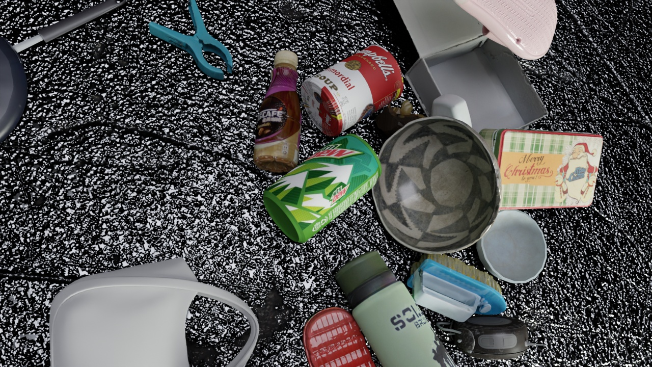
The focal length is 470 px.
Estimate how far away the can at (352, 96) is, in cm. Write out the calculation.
Edges: (308, 114), (399, 66)
Physical span ~ 14.4 cm
Apparent span = sqrt((399 - 308)**2 + (114 - 66)**2) = 103 px
Distance from the camera = focal length * physical span / apparent span = 470 * 14.4 / 103 = 65.7 cm
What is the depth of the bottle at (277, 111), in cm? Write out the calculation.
Edges: (284, 50), (274, 172)
Physical span ~ 16.6 cm
Apparent span = sqrt((284 - 274)**2 + (172 - 50)**2) = 122 px
Distance from the camera = focal length * physical span / apparent span = 470 * 16.6 / 122 = 64.0 cm
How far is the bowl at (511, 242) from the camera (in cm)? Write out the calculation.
Edges: (511, 210), (511, 283)
Physical span ~ 10.6 cm
Apparent span = 283 - 210 = 73 px
Distance from the camera = focal length * physical span / apparent span = 470 * 10.6 / 73 = 68.2 cm
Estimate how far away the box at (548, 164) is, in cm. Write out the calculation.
Edges: (482, 137), (602, 137)
Physical span ~ 17.6 cm
Apparent span = 602 - 482 = 120 px
Distance from the camera = focal length * physical span / apparent span = 470 * 17.6 / 120 = 68.9 cm
